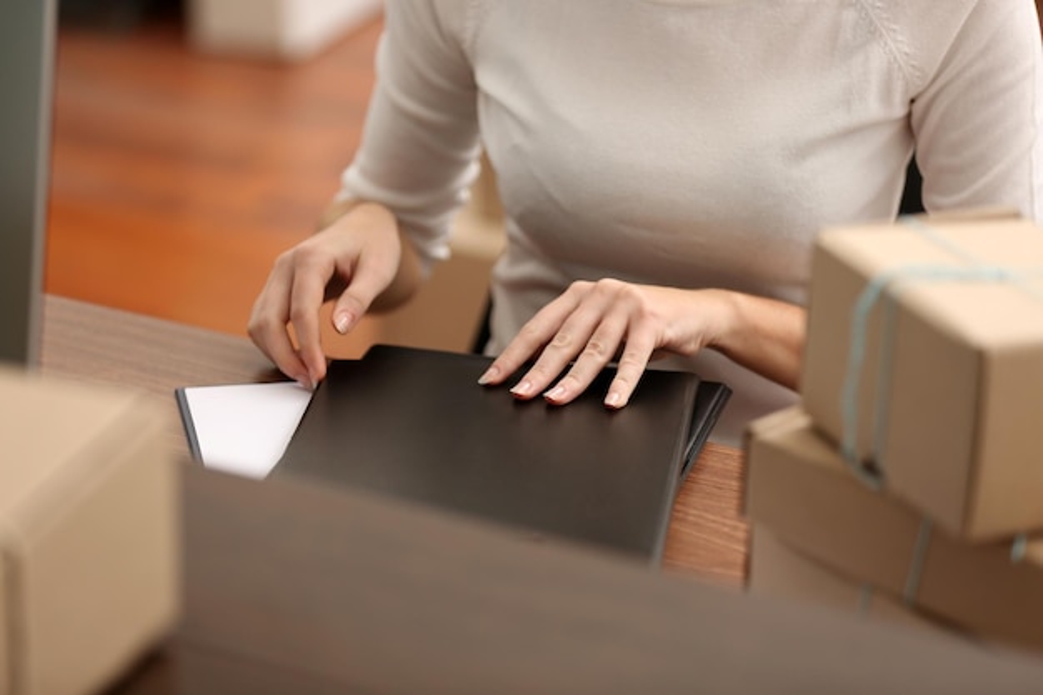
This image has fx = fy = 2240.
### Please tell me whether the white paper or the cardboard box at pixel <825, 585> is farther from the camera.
The white paper is the farther one.

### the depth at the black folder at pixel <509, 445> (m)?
1.37 meters, roughly.

